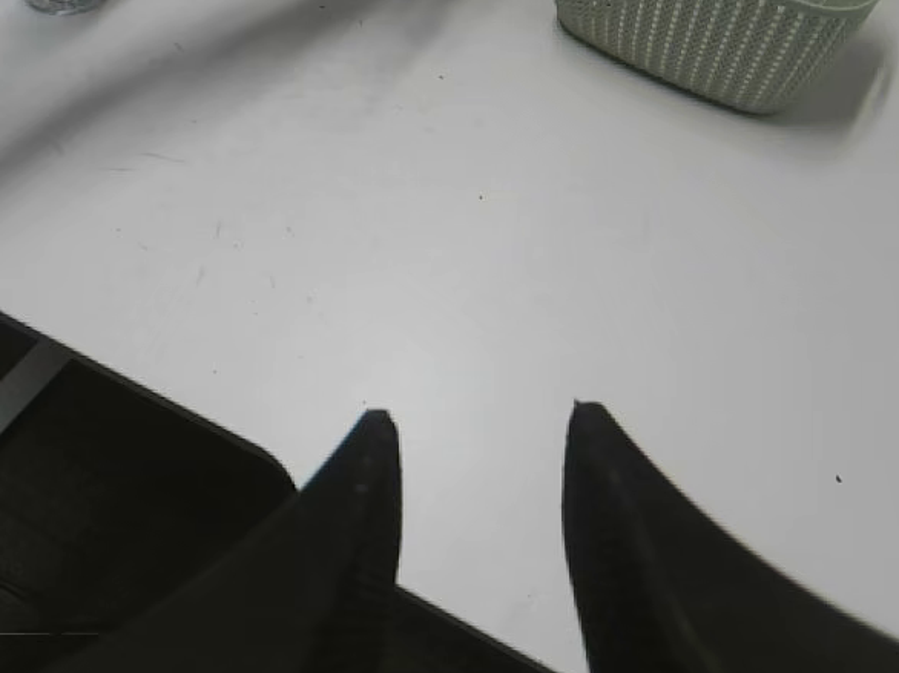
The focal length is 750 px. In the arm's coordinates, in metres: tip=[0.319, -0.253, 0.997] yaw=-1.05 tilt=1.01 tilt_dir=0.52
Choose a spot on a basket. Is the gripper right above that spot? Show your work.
Basket: pixel (741, 37)
Spot straight below the gripper: (479, 669)
Error right in the image ≈ 0.154 m
Error up in the image ≈ 0.320 m
Image right, in the arm's axes = (cos(yaw), sin(yaw)) = (cos(-1.05), sin(-1.05)) = (0.498, -0.867)
Image up, in the arm's axes = (-sin(yaw), cos(yaw)) = (0.867, 0.498)
Move = error right · image right + error up · image up = 0.154 · (0.498, -0.867) + 0.320 · (0.867, 0.498) = (0.354, 0.026) m
New position = tip + move = (0.319, -0.253) + (0.354, 0.026) = (0.673, -0.227) m
Distance to move = √(0.354² + 0.026²) = 0.355 m
Lined up (within 0.02 m)? 0.355 ≥ 0.02, so no
